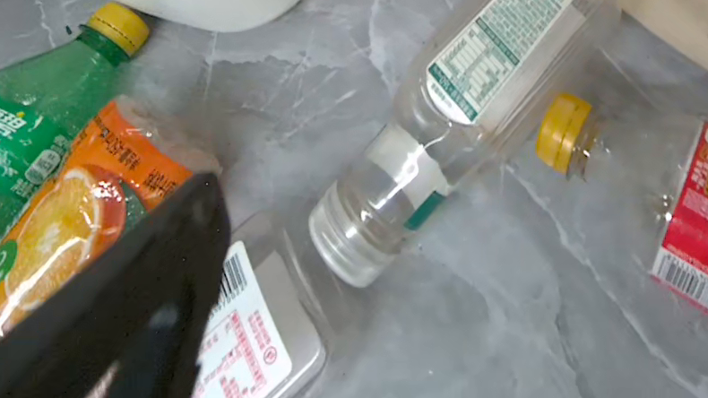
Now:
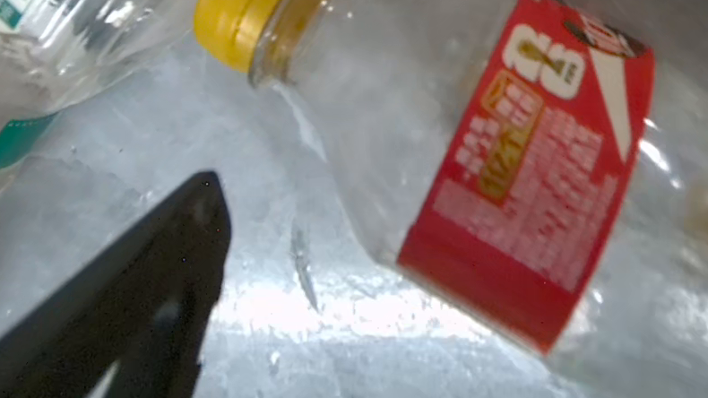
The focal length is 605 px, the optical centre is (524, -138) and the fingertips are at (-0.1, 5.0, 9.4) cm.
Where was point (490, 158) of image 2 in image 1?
out of view
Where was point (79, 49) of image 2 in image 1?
[487, 144]
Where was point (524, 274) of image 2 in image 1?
out of view
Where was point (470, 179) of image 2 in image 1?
[699, 188]
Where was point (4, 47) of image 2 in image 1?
[464, 134]
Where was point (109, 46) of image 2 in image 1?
[498, 146]
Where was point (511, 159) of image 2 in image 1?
out of view
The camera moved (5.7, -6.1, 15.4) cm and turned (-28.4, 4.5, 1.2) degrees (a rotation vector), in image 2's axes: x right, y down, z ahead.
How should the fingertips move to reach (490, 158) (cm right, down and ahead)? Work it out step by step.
In image 1: out of view, so can't triangulate
Estimated depth ≈ 10.6 cm
Right of the camera ≈ -0.6 cm
Down from the camera ≈ 4.9 cm
Offset = (right, down, depth) - fingertips = (-0.6, 4.9, 10.6) - (-0.1, 5.0, 9.4) = (-0.5, -0.1, 1.2) cm
Would the fingertips close on that exact spot? maybe
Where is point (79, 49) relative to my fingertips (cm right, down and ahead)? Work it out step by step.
In image 1: (487, 144)
Lens distortion: small
With the camera's turn undone = (487, 144) rotated by (28.4, -4.5, -1.2) degrees = (446, -172)
Shift in x = 446 - 79 = 367 px
Pixels from centre = 446 - 524 = -78 px
Depth = (focal length × move right - pixels from centre × move ahead) / shift = (605 × 5.7 - (-78) × 15.4) / 367 = (3448.5 - (-1201.2)) / 367 = 4649.7 / 367 = 12.7 cm
Right of the camera ≈ -9.4 cm
Down from the camera ≈ 3.7 cm
Offset = (right, down, depth) - fingertips = (-9.4, 3.7, 12.7) - (-0.1, 5.0, 9.4) = (-9.3, -1.3, 3.3) cm
Would the fingertips close on that exact spot? no
